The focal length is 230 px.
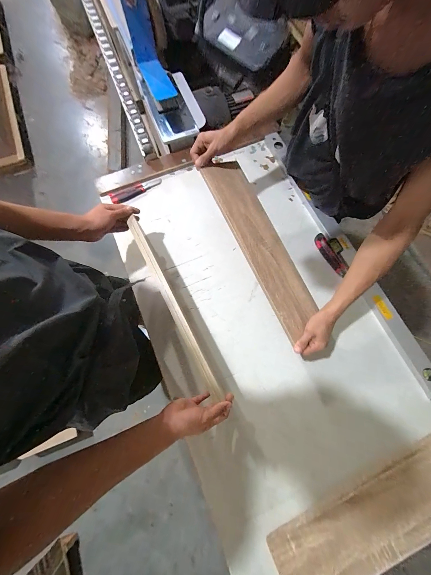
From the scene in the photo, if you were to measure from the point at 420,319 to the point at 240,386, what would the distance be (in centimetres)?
164.2

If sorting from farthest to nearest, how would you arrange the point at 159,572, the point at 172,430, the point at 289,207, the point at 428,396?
the point at 159,572 → the point at 289,207 → the point at 428,396 → the point at 172,430

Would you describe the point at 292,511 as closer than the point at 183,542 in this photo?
Yes

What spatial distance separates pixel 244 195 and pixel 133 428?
63.8cm

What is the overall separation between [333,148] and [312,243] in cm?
28.7

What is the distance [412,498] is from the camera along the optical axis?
492mm

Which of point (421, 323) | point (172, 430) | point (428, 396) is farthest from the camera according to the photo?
point (421, 323)

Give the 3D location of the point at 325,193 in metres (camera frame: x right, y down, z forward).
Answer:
(0.343, -0.291, 0.707)

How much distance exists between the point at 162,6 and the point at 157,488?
214.9 centimetres

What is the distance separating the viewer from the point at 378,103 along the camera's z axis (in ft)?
1.36

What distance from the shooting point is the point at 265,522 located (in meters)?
0.52

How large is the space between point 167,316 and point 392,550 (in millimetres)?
736

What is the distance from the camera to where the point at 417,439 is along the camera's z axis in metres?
0.54

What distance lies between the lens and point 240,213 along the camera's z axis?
0.64 m

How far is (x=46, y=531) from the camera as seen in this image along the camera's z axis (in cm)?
32.4

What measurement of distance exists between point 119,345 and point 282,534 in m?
0.55

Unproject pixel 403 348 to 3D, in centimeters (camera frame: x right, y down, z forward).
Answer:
(54.2, 17.5, 64.2)

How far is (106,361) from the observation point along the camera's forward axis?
44.9 centimetres

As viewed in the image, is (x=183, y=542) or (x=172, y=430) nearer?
(x=172, y=430)

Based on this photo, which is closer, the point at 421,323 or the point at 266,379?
the point at 266,379

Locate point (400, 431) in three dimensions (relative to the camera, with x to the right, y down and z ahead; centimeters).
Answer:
(46.6, 36.1, 55.8)

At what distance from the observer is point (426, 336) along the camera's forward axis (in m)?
1.51

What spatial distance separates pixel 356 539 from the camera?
1.540ft
